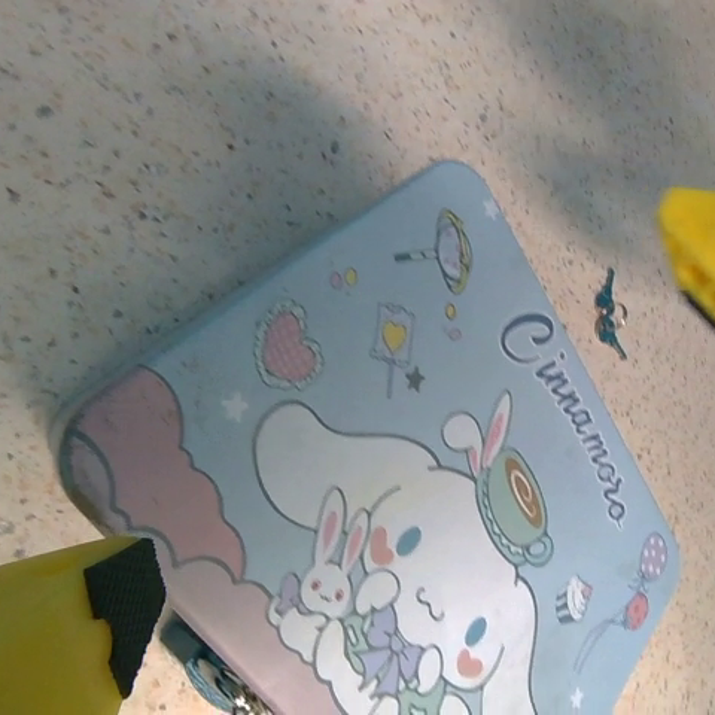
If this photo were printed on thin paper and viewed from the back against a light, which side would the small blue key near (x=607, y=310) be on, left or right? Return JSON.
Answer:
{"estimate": "left"}
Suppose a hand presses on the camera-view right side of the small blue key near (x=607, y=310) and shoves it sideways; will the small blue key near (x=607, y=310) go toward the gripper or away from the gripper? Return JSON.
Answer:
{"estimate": "toward the gripper"}
